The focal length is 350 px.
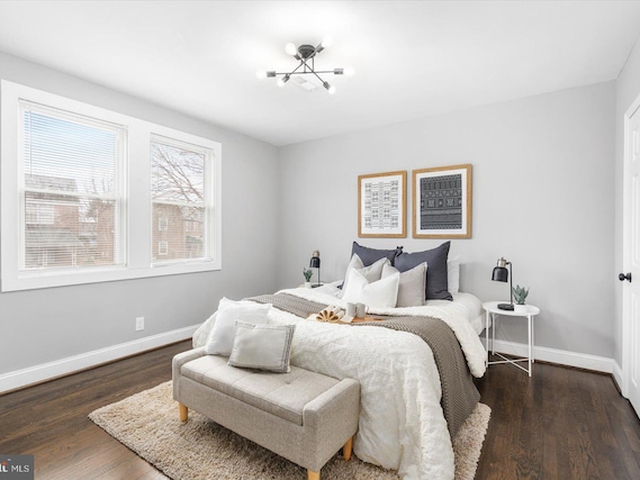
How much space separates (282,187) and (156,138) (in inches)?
75.2

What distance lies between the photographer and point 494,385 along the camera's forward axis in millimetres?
2817

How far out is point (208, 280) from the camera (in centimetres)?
413

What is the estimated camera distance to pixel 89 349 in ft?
10.1

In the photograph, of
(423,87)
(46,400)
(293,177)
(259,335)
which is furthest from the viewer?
(293,177)

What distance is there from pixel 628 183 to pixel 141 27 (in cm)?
356

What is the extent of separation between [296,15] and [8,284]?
281 centimetres

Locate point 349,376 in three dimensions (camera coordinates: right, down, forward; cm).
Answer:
(16, 74, 191)

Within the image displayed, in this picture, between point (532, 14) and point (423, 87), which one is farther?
point (423, 87)

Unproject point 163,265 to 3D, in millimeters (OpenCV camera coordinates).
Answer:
(-1664, 276, 3688)

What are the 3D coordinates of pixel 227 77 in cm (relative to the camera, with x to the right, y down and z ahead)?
(-78, -137, 293)

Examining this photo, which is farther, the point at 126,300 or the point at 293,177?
the point at 293,177

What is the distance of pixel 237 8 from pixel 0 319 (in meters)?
2.78

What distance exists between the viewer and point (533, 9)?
2078 millimetres

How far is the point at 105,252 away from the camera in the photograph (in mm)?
3254

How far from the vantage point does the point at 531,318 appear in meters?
3.02

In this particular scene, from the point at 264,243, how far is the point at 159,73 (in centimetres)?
256

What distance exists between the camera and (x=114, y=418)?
2.22 m

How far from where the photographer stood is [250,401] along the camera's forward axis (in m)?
1.77

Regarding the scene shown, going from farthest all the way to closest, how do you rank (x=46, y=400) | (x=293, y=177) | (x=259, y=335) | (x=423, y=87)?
(x=293, y=177) > (x=423, y=87) > (x=46, y=400) > (x=259, y=335)

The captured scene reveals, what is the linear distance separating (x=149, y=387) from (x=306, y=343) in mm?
1498

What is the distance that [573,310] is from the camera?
124 inches

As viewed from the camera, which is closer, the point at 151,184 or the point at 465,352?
the point at 465,352
